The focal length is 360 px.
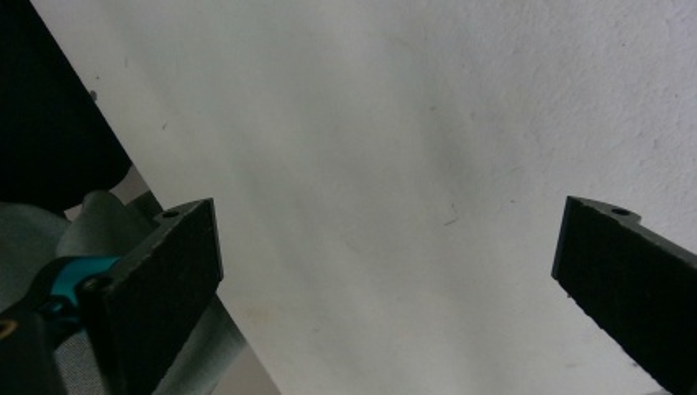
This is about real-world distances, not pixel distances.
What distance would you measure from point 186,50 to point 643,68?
14.7 centimetres

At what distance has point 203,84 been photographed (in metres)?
0.12

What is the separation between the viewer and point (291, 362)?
15.3cm

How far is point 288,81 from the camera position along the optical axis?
0.12 m

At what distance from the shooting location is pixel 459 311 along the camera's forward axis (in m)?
0.14

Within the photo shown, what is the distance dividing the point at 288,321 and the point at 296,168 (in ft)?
0.21

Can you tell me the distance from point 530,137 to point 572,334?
0.268ft

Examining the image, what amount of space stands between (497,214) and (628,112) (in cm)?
5.2

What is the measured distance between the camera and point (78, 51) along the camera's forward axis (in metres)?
0.12

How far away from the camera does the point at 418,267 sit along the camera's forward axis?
0.446ft

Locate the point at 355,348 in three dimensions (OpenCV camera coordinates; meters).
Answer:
(0.003, 0.063, 0.148)

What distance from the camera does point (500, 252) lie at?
13.2 cm

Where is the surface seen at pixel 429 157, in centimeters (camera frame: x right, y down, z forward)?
(2.8, -1.4, 12.4)

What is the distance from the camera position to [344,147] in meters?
0.12

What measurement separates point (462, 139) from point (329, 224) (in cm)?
5.6

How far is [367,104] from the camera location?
120mm

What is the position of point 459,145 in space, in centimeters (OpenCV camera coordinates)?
(3.8, -1.8, 12.2)

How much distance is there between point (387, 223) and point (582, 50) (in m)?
0.08
